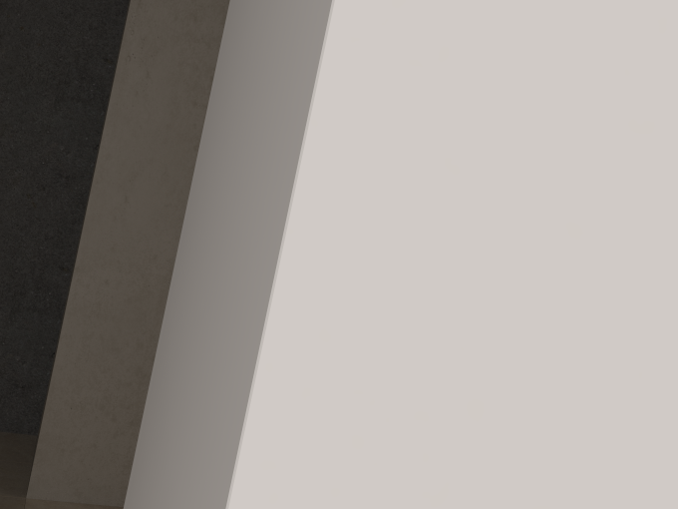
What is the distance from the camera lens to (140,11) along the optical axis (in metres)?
3.41

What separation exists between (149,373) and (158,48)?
128 cm

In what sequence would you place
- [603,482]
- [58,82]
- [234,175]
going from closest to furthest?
[603,482] < [234,175] < [58,82]

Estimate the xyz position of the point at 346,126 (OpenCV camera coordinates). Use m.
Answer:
(0.01, -0.09, 0.60)

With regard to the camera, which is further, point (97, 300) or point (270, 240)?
point (97, 300)

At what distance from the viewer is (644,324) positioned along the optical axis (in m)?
0.69

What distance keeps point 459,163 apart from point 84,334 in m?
3.07

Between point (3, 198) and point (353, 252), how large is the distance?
3825mm

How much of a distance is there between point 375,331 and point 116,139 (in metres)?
2.99

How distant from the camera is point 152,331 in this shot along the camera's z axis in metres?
3.56

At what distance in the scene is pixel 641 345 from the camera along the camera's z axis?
69 centimetres

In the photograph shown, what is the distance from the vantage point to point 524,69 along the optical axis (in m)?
0.64

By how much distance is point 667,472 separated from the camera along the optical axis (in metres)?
0.71

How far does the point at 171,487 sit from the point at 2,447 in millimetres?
3481

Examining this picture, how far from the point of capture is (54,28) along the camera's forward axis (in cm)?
408

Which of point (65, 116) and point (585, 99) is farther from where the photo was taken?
point (65, 116)

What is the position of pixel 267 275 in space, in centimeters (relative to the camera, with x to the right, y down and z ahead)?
(-5, 1, 62)

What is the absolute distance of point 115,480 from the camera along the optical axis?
3.58 meters

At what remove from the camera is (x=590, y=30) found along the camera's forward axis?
65 cm

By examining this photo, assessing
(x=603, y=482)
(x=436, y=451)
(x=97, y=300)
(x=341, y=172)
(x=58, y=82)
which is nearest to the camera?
(x=341, y=172)

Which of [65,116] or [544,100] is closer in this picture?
[544,100]

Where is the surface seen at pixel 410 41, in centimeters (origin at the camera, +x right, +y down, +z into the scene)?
(5, -15, 61)

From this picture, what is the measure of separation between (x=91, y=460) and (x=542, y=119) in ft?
10.6
